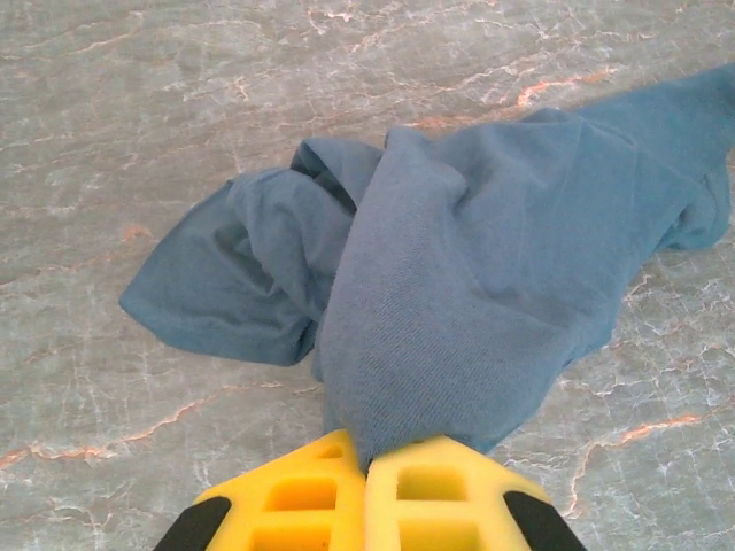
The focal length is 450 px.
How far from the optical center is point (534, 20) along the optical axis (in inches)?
14.93

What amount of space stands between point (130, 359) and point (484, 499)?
293 mm

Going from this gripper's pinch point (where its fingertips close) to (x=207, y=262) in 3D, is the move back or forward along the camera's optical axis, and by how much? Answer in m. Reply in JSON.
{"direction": "forward", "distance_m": 0.202}

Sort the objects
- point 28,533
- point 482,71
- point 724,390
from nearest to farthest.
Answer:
point 28,533
point 724,390
point 482,71

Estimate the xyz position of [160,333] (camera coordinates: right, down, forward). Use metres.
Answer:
(-0.132, 0.037, 0.295)

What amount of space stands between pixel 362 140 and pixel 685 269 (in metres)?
0.253

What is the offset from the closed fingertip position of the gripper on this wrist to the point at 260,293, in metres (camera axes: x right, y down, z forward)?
(-0.066, -0.024, 0.195)

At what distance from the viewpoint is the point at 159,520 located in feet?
0.896

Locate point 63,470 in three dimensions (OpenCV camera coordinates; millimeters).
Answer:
(-187, 121, 280)

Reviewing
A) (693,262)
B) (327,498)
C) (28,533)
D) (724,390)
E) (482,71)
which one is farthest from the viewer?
(482,71)

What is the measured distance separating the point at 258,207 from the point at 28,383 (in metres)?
0.192

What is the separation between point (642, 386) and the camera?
0.977ft

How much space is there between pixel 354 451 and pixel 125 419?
10.48 inches

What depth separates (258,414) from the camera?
0.291 m

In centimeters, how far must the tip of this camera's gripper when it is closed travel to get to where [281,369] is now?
21.4

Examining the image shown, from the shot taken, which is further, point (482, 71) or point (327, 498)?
point (482, 71)

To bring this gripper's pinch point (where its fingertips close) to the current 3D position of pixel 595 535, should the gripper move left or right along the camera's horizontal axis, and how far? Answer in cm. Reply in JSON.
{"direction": "right", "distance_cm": 14.2}

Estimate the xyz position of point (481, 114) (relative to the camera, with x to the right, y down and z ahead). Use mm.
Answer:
(94, -128, 353)

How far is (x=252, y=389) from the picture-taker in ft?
0.967

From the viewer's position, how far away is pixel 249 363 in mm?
300

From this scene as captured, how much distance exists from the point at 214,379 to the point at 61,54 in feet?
0.977

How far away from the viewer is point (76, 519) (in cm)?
27.3

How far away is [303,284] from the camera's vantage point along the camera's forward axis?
279 millimetres

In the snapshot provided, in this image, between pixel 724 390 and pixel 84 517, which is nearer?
pixel 84 517

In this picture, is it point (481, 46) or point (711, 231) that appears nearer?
point (711, 231)

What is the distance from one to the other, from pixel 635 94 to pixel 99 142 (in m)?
0.409

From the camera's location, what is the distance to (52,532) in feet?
0.888
